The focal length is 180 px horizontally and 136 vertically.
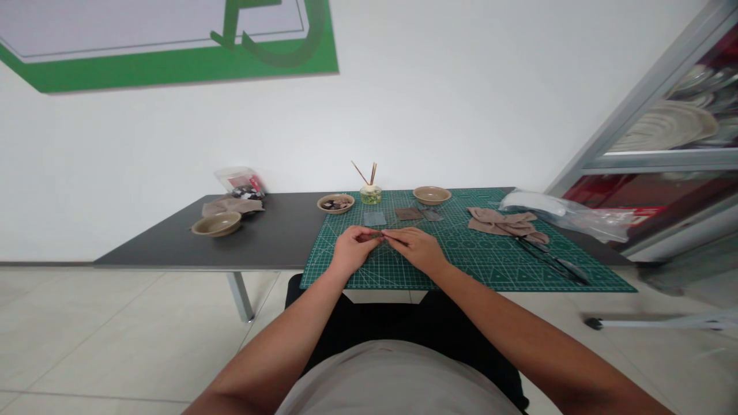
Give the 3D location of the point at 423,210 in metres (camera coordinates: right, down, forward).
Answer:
(0.174, 0.010, 0.542)

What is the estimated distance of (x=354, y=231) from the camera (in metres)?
0.370

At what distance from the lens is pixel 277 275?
1140mm

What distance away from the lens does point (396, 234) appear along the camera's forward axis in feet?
1.186

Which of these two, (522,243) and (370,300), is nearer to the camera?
(522,243)

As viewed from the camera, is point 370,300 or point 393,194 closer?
point 393,194

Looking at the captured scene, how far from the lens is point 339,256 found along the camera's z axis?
333mm

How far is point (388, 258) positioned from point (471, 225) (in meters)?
0.254

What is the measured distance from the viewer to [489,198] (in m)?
0.586

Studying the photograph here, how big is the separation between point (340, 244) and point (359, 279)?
4.03 inches

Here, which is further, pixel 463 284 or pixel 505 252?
pixel 505 252

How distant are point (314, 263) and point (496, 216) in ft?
1.572

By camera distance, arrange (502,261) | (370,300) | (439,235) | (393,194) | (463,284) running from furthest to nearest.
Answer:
1. (370,300)
2. (393,194)
3. (439,235)
4. (502,261)
5. (463,284)

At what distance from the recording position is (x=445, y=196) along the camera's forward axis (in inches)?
22.15

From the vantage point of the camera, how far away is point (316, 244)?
440mm

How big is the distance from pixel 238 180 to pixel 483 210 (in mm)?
818

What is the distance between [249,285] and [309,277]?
1.011 m

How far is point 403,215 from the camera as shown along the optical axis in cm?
52.6

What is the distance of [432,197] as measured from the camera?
569 mm

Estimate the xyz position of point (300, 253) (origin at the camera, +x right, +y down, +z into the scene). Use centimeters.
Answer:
(-20.0, 18.5, 55.3)

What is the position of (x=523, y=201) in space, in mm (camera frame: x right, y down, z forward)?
(443, -23, 503)

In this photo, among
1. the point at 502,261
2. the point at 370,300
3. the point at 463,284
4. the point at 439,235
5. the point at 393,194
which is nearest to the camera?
the point at 463,284

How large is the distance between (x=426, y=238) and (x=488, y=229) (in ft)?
0.731
